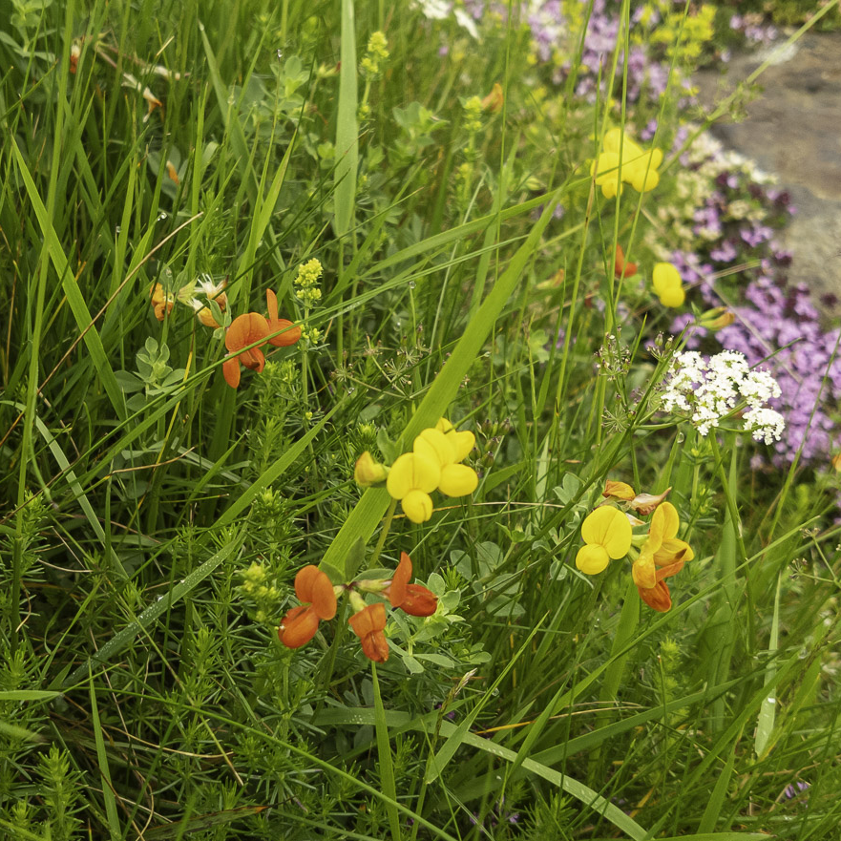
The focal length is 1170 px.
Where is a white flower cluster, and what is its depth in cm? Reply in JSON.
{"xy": [724, 392], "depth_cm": 25.3}
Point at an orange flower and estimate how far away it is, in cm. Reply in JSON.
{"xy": [662, 557], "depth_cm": 22.6}
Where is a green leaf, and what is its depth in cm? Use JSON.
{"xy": [345, 86], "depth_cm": 31.0}
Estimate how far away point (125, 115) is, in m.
0.314
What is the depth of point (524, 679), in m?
0.265
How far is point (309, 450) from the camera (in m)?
0.265
